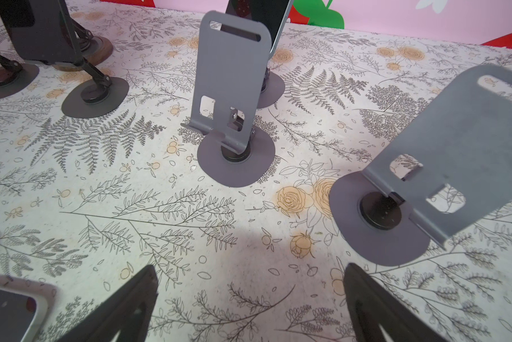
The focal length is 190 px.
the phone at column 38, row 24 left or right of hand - Left.
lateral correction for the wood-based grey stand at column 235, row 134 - Left by 10 millimetres.
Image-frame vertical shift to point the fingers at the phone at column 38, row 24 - Up.
